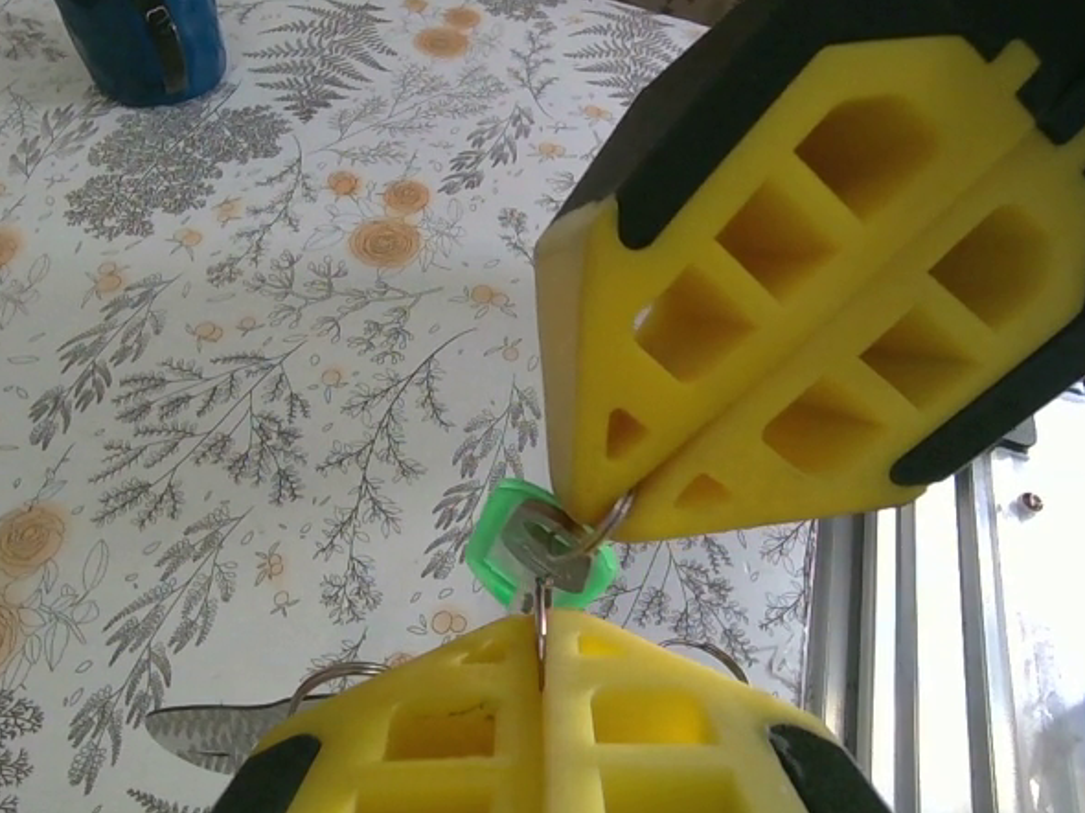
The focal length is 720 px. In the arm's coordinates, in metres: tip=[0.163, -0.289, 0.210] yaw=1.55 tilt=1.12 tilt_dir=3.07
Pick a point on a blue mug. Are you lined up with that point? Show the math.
Blue mug: pixel (138, 8)
Where the gripper would land if it went straight down: below the image
Gap right in the image ≈ -0.207 m
Gap up in the image ≈ 0.373 m
Image right, in the arm's axes = (cos(yaw), sin(yaw)) = (cos(1.55), sin(1.55)) = (0.021, 1.000)
Image up, in the arm's axes = (-sin(yaw), cos(yaw)) = (-1.000, 0.021)
Move = gap right * image right + gap up * image up = -0.207 * (0.021, 1.000) + 0.373 * (-1.000, 0.021) = (-0.377, -0.199) m
Goal = tip + move = (0.163, -0.289) + (-0.377, -0.199) = (-0.214, -0.488) m
Length of the move = sqrt((-0.377)^2 + (-0.199)^2) = 0.426 m
Lined up (within 0.02 m)? 0.426 >= 0.02, so no
